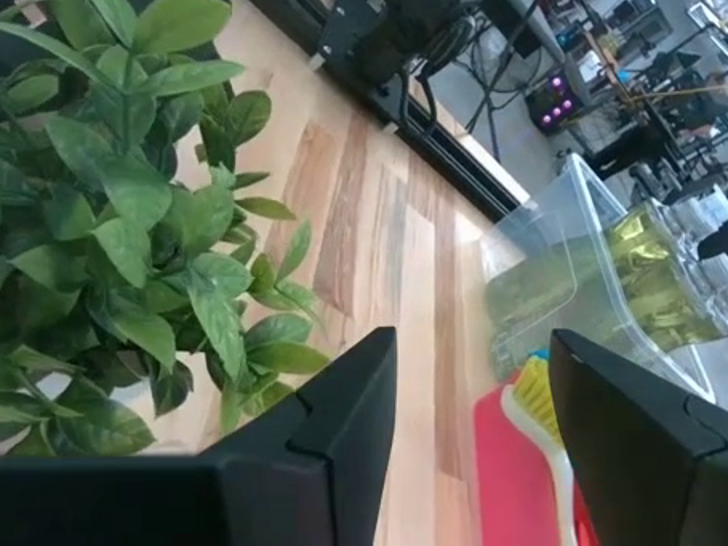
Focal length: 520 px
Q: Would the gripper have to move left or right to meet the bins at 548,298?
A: right
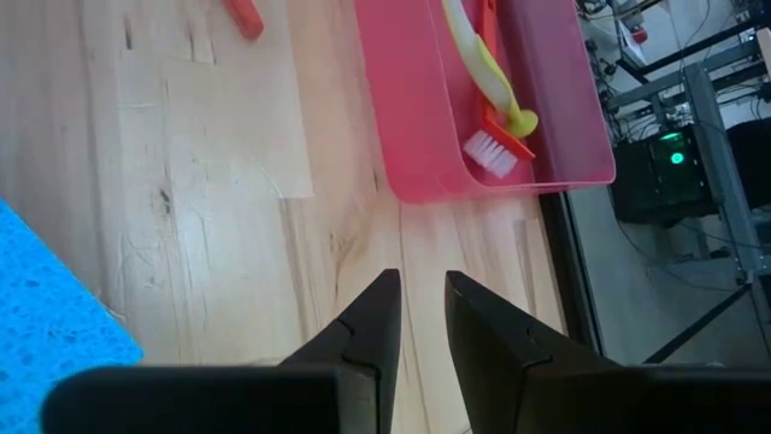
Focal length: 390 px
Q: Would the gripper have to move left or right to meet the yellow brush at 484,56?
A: right
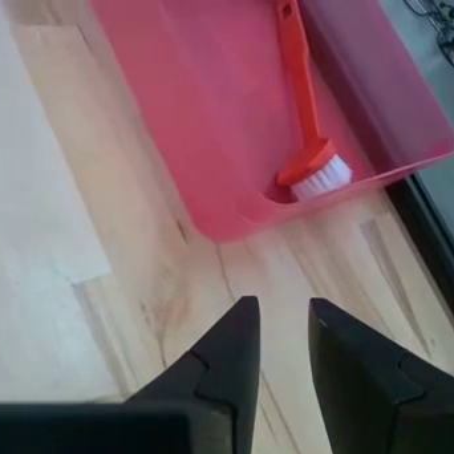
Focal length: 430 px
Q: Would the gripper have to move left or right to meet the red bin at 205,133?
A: left
